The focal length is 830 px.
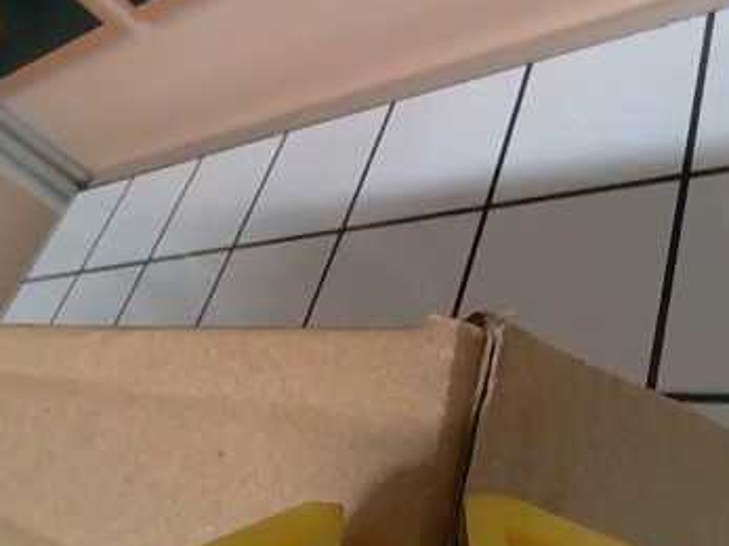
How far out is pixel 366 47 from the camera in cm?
54.0

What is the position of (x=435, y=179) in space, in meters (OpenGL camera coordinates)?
(0.039, 0.050, -0.444)

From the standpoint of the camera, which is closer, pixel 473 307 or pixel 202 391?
pixel 202 391

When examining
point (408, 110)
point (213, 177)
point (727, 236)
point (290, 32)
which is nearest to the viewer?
point (727, 236)

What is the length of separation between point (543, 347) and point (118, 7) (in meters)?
0.570

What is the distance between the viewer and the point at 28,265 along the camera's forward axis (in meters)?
0.760

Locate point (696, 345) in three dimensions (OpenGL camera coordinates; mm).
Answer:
(118, -26, -293)

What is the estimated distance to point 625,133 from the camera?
373 mm

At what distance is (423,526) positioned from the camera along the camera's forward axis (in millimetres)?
88

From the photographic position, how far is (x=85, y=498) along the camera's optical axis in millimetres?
141

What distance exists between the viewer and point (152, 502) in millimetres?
126

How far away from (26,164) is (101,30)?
236 millimetres

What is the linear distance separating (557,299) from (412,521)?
0.881 feet

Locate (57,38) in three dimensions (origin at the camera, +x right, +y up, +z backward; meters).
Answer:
(-0.243, 0.186, -0.656)

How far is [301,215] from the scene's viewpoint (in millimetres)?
511

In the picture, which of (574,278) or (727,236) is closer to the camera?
(727,236)

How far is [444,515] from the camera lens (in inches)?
3.47

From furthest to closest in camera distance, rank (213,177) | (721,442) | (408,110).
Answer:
(213,177)
(408,110)
(721,442)

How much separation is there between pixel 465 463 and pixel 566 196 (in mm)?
300

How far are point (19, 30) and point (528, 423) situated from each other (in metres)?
0.674

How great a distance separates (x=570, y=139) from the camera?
1.293 ft

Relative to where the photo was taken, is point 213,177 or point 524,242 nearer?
point 524,242
